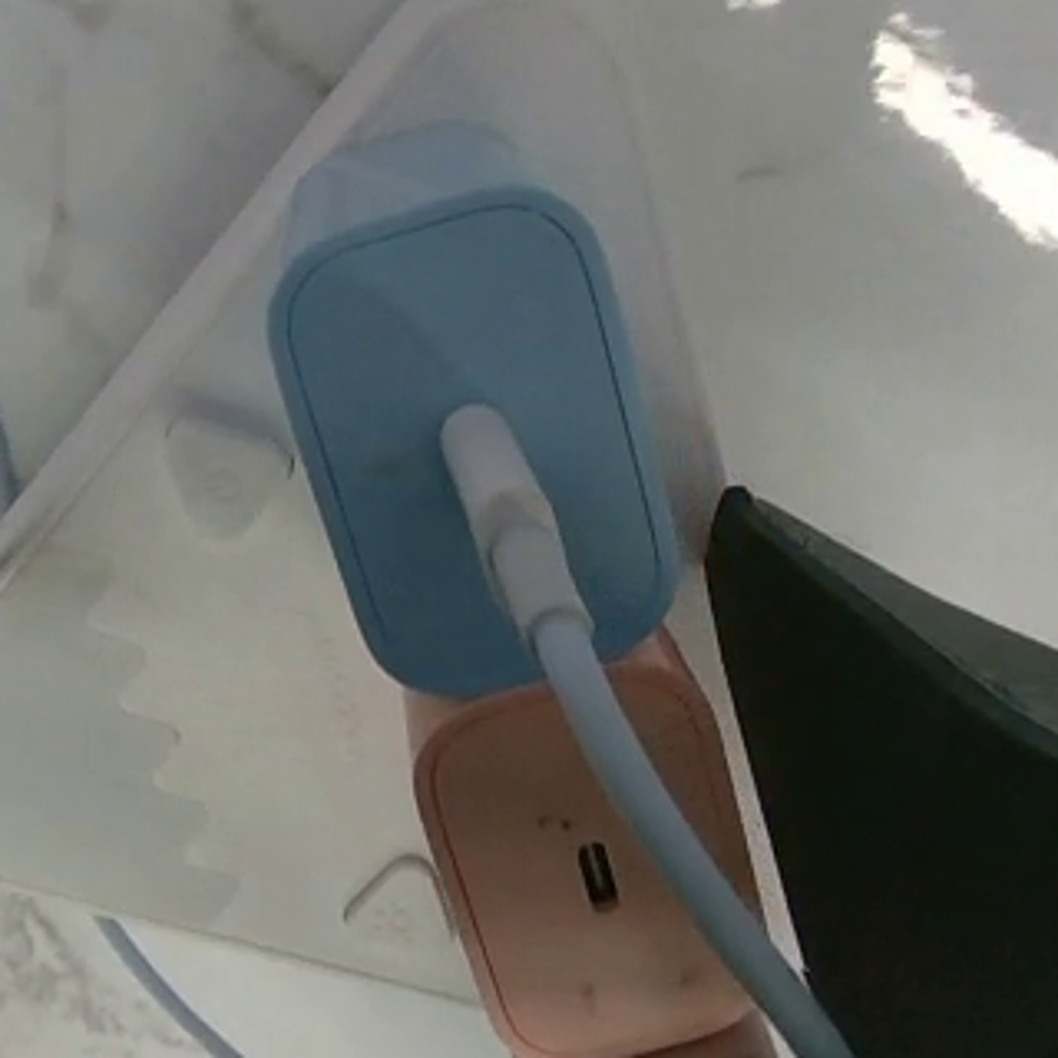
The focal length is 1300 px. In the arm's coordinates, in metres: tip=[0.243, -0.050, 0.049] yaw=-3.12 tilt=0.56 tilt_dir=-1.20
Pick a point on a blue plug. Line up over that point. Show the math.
Blue plug: at (464, 398)
Going straight down, the gripper lands at: (401, 402)
Offset right in the picture ≈ 0.015 m
Offset up in the picture ≈ 0.022 m
Picture right, in the arm's axes = (cos(yaw), sin(yaw)) = (cos(-3.12), sin(-3.12)) = (-1.000, -0.022)
Picture up, in the arm's axes = (-sin(yaw), cos(yaw)) = (0.022, -1.000)
Move = offset right · picture right + offset up · picture up = 0.015 · (-1.000, -0.022) + 0.022 · (0.022, -1.000) = (-0.015, -0.022) m
Target = tip + move = (0.243, -0.050) + (-0.015, -0.022) = (0.228, -0.072) m
Distance to move = √((-0.015)² + (-0.022)²) = 0.027 m
Lined up before moving (within 0.02 m)? 0.027 ≥ 0.02, so no
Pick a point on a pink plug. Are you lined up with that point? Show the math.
Pink plug: at (583, 881)
Going straight down, the gripper lands at: (401, 402)
Offset right in the picture ≈ 0.030 m
Offset up in the picture ≈ -0.030 m
Picture right, in the arm's axes = (cos(yaw), sin(yaw)) = (cos(-3.12), sin(-3.12)) = (-1.000, -0.022)
Picture up, in the arm's axes = (-sin(yaw), cos(yaw)) = (0.022, -1.000)
Move = offset right · picture right + offset up · picture up = 0.030 · (-1.000, -0.022) + (-0.030) · (0.022, -1.000) = (-0.031, 0.029) m
Target = tip + move = (0.243, -0.050) + (-0.031, 0.029) = (0.212, -0.021) m
Distance to move = √((-0.031)² + 0.029²) = 0.042 m
Lined up (within 0.02 m)? 0.042 ≥ 0.02, so no
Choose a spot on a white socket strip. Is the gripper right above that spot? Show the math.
White socket strip: at (266, 682)
Going straight down, the gripper lands at: (401, 402)
Offset right in the picture ≈ -0.021 m
Offset up in the picture ≈ -0.050 m
Picture right, in the arm's axes = (cos(yaw), sin(yaw)) = (cos(-3.12), sin(-3.12)) = (-1.000, -0.022)
Picture up, in the arm's axes = (-sin(yaw), cos(yaw)) = (0.022, -1.000)
Move = offset right · picture right + offset up · picture up = -0.021 · (-1.000, -0.022) + (-0.050) · (0.022, -1.000) = (0.020, 0.050) m
Target = tip + move = (0.243, -0.050) + (0.020, 0.050) = (0.263, 0.000) m
Distance to move = √(0.020² + 0.050²) = 0.054 m
Lined up (within 0.02 m)? 0.054 ≥ 0.02, so no
